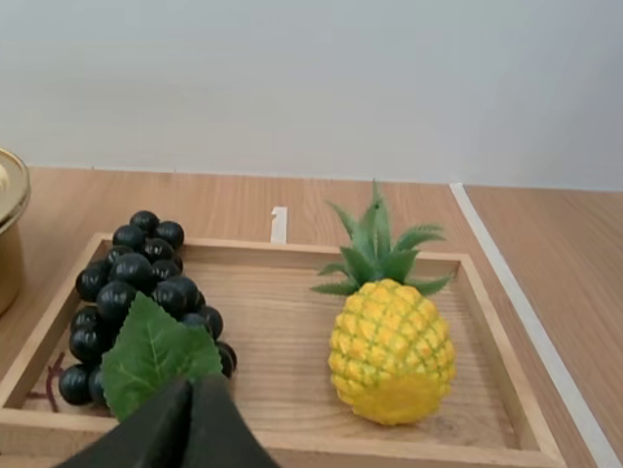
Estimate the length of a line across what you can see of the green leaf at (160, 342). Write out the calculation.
True span ≈ 4.7 cm
Opposite edges: (102, 370), (200, 324)
Span in pixels = √((200 − 102)² + (370 − 324)²) = 108 px
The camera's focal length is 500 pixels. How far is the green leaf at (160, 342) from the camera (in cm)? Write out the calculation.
Distance = focal length × true span ÷ span in pixels = 500 × 4.7 ÷ 108 = 21.8 cm
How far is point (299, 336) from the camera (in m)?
0.297
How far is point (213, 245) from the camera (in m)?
0.346
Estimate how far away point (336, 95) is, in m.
0.436
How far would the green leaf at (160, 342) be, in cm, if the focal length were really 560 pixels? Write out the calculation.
Distance = focal length × true span ÷ span in pixels = 560 × 4.7 ÷ 108 = 24.4 cm
